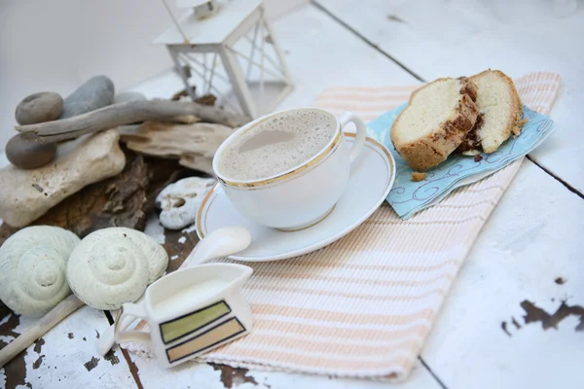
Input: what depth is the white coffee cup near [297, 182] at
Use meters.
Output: 0.558 meters
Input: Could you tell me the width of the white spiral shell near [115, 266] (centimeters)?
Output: 7.3 centimeters
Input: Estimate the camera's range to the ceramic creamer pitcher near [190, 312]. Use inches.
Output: 20.7 inches
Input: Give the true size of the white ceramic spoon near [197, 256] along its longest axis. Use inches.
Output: 5.2 inches
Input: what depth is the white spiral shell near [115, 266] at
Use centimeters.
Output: 59.4 centimeters
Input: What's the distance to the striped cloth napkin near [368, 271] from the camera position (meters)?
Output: 0.569 meters
